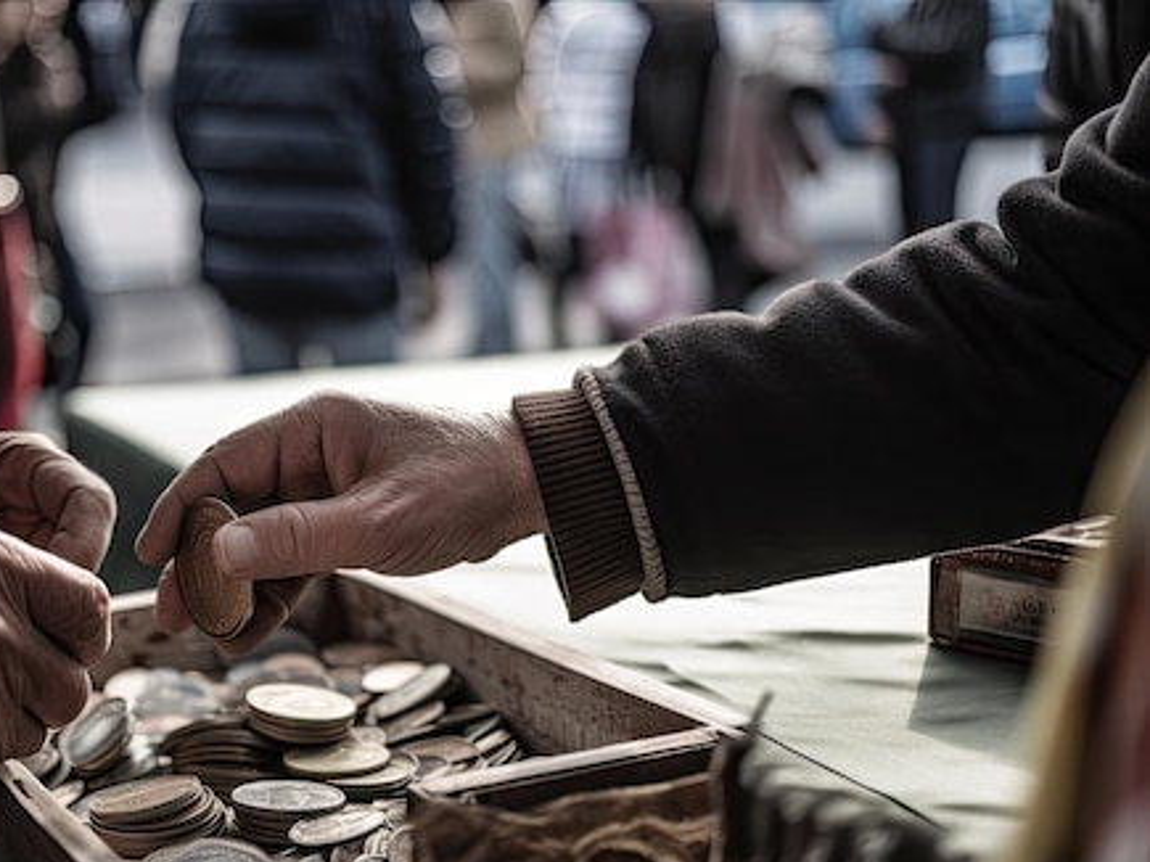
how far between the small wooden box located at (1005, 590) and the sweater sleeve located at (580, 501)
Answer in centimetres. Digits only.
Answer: 18.7
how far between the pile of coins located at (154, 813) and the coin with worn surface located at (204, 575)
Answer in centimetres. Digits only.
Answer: 12.7
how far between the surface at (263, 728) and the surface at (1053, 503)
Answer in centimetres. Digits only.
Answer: 34.3
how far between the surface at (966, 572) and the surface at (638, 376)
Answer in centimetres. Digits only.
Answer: 17.5
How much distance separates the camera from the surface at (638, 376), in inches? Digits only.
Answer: 42.5
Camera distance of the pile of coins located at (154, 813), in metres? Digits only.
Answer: 1.052
